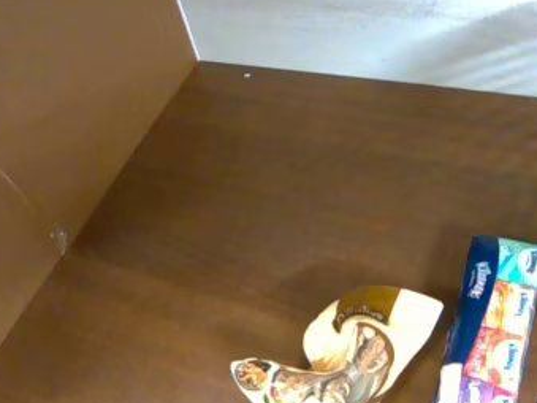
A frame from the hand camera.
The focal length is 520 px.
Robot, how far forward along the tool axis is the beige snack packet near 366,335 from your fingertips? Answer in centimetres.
34.3 cm.

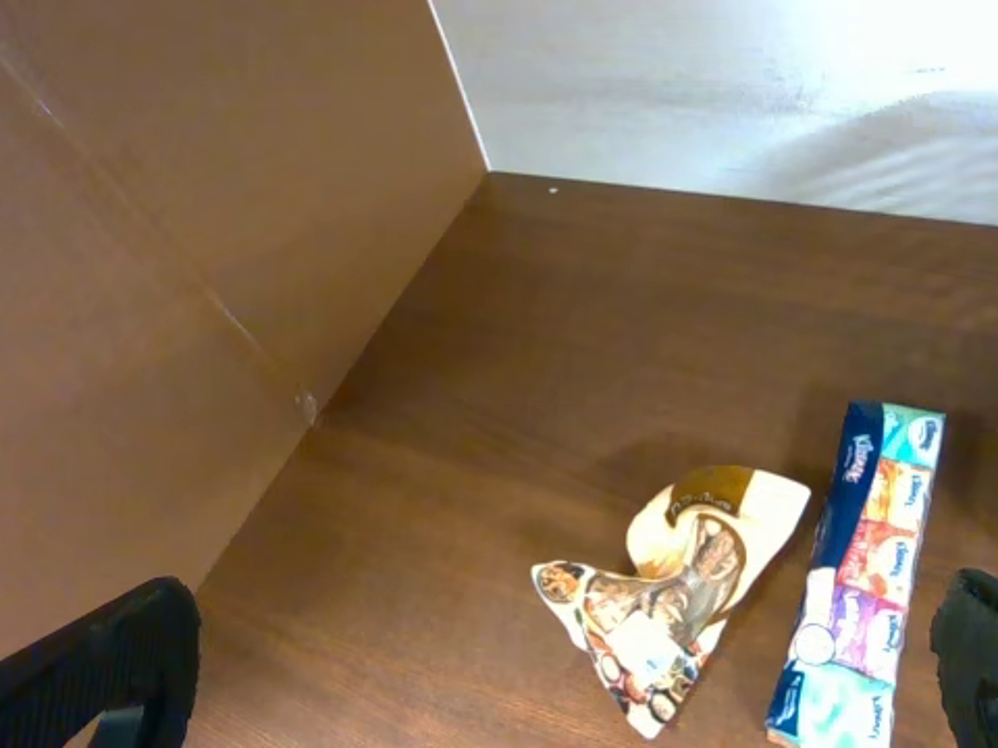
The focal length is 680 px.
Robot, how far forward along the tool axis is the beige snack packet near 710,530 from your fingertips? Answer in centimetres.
34.3 cm.

